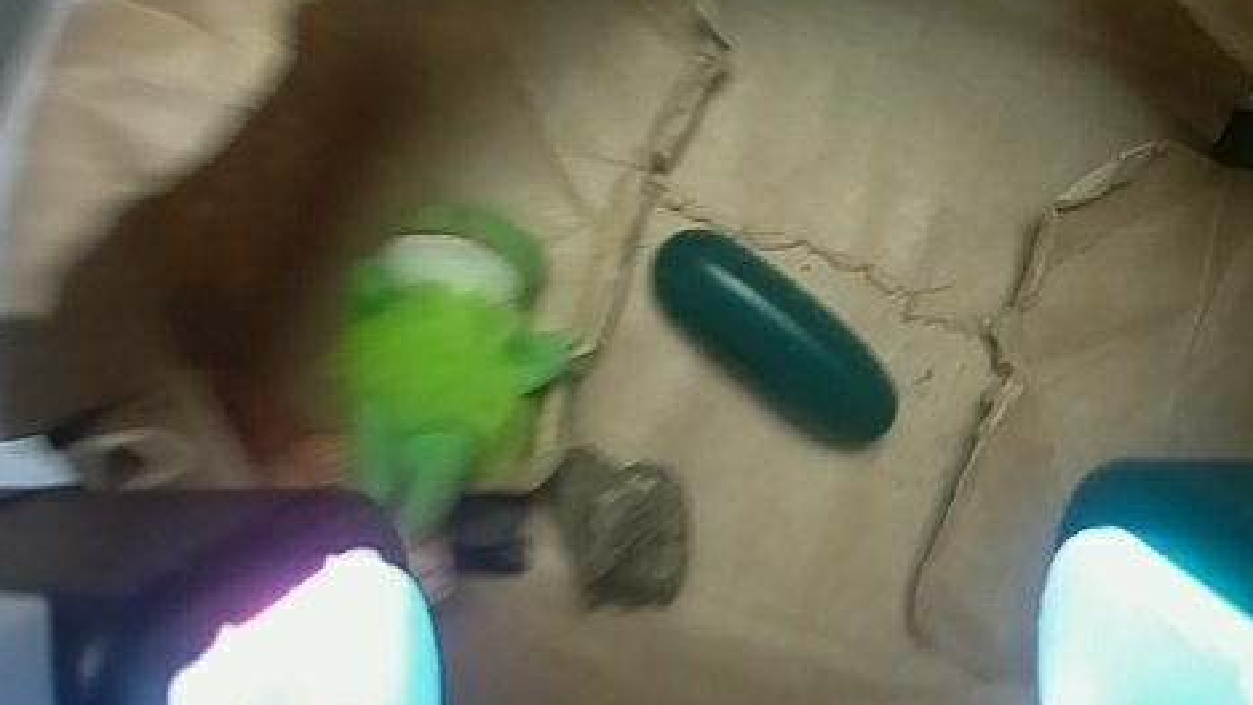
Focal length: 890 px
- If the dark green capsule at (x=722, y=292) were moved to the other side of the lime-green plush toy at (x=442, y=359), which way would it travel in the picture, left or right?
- Left.
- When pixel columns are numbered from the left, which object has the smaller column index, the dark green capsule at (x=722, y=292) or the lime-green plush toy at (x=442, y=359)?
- The lime-green plush toy.
